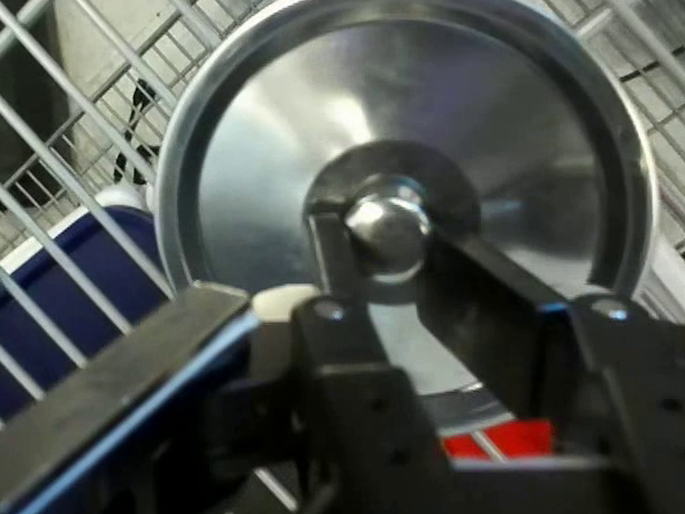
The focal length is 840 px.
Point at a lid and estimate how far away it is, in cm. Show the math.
Position in the image: (402, 84)
Edges: (168, 133), (644, 136)
Size in the image = √((644 − 168)² + (136 − 133)²) = 476 px
Physical size ≈ 10.2 cm
Depth = focal length × physical size ÷ size in the image = 840 × 10.2 ÷ 476 = 18.0 cm
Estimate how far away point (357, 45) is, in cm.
18.0
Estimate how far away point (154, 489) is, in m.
0.099
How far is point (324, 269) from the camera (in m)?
0.154
